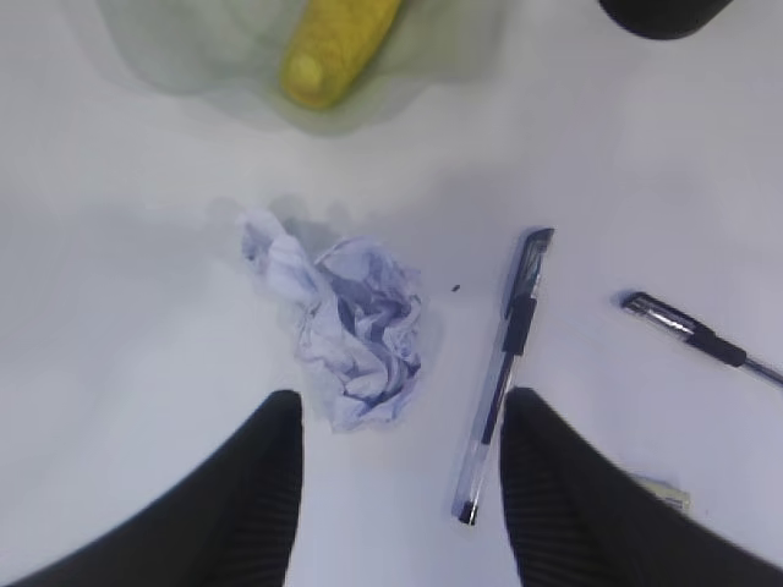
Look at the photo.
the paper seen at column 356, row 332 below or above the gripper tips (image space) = above
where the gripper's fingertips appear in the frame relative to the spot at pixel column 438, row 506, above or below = above
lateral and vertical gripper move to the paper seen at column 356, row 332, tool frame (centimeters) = left by 2; down by 4
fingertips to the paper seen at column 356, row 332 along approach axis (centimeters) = 12
